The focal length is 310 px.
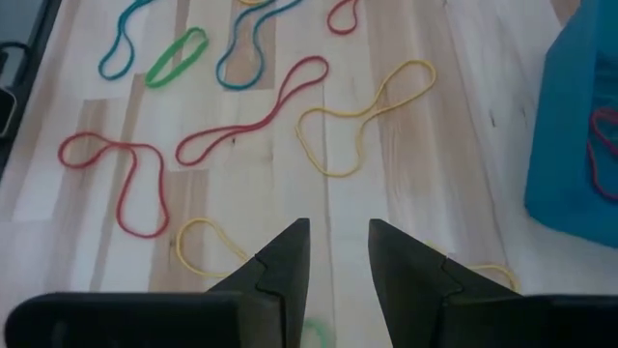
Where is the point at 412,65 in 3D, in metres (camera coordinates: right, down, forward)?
(0.093, -0.100, 0.281)

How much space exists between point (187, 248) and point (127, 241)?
48mm

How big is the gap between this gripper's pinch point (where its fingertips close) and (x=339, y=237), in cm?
12.6

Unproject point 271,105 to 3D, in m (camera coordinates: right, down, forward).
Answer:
(-0.033, -0.061, 0.274)

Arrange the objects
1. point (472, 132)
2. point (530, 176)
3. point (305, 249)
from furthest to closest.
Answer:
point (472, 132)
point (530, 176)
point (305, 249)

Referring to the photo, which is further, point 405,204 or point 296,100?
point 296,100

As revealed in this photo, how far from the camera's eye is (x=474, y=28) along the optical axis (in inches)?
11.47

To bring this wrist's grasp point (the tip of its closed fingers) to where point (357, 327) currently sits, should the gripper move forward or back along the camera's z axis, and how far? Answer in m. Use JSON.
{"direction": "forward", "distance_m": 0.102}

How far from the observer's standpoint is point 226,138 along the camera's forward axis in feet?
0.870

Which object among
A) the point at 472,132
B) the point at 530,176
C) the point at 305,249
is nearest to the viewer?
the point at 305,249

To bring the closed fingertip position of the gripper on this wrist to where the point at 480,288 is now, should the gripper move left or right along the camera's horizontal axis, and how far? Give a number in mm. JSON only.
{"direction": "right", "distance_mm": 23}

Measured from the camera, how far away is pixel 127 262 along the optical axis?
23.4 centimetres

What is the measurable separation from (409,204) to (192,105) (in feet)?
0.664

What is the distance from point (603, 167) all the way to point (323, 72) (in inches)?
9.14

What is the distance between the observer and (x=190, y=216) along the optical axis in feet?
0.799

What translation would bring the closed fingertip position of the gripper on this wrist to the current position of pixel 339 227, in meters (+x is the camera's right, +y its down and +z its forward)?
(0.012, 0.020, 0.125)

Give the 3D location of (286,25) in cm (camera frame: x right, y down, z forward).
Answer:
(-2.2, -14.7, 30.5)

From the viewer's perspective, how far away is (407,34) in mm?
293

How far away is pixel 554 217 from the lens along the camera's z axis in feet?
0.674

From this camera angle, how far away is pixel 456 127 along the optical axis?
0.845 ft

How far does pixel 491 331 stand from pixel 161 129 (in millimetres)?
281

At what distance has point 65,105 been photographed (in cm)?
28.5

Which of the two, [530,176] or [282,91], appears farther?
[282,91]

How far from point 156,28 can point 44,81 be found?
0.380ft

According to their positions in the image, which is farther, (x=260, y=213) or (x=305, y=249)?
(x=260, y=213)

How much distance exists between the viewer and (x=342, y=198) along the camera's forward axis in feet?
0.794

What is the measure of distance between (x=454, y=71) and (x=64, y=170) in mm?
347
